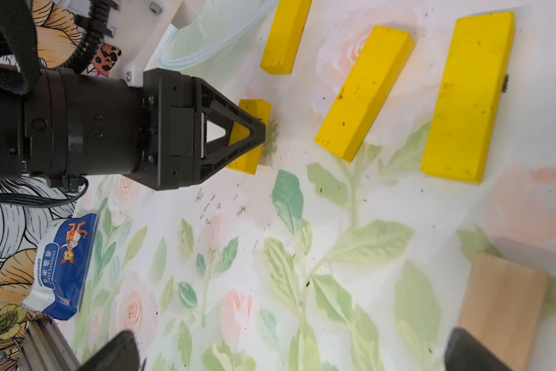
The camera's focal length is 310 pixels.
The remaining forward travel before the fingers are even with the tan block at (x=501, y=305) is 4 cm.
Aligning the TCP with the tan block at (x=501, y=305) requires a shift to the right.
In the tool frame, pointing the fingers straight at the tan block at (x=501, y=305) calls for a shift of 10 cm right and 3 cm down.
